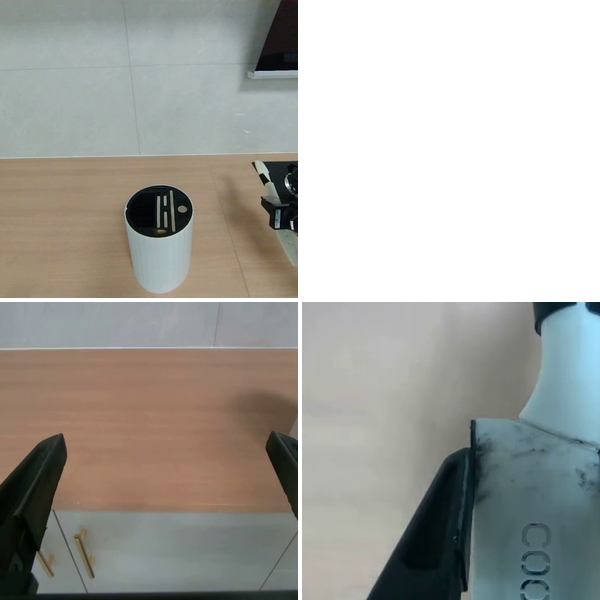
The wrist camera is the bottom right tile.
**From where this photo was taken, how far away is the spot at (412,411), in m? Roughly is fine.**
0.28

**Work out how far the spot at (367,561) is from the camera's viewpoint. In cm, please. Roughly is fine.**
23

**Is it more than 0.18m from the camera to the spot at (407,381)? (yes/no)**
Yes.

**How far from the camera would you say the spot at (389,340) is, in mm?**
319

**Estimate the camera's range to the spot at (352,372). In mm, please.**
309

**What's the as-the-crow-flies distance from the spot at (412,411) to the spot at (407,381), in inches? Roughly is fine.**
1

